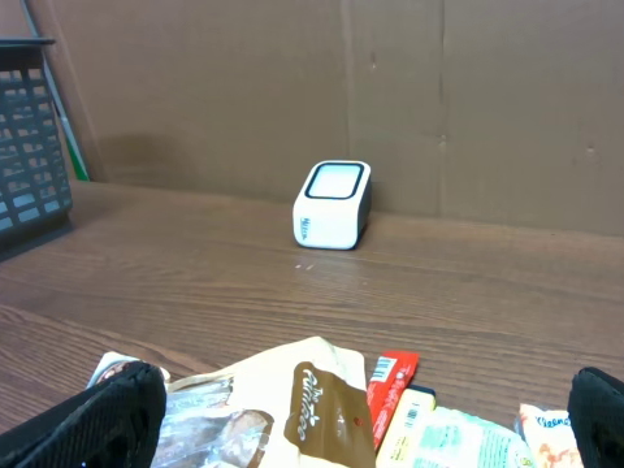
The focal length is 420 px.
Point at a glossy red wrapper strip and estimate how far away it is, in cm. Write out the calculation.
Location: (397, 363)
Opposite edges: (368, 388), (398, 402)
Apparent size = √((398 - 368)² + (402 - 388)²) = 33 px
Physical size ≈ 2.5 cm
Depth = focal length × physical size / apparent size = 420 × 2.5 / 33 = 31.8 cm
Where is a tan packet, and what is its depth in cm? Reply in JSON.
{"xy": [273, 411], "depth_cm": 26.9}
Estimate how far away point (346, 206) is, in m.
0.55
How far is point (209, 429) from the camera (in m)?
0.28
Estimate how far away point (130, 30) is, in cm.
74.7
